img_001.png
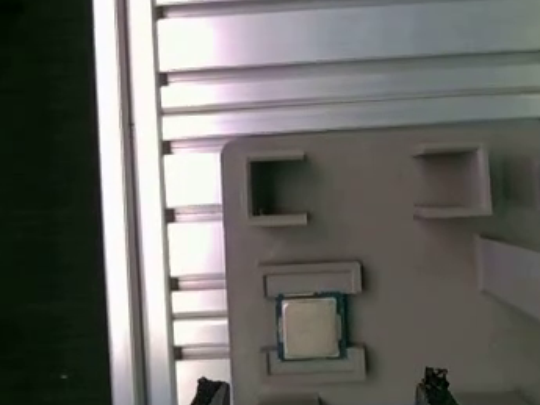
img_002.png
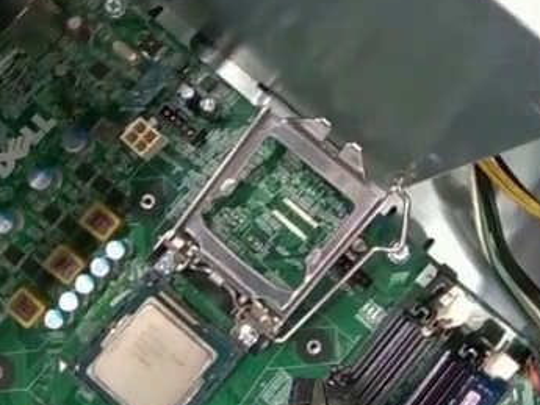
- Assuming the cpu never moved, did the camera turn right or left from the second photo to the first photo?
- Left.
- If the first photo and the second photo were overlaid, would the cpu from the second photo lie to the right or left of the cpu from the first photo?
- Left.
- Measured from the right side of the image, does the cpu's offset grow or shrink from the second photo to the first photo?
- Shrink.
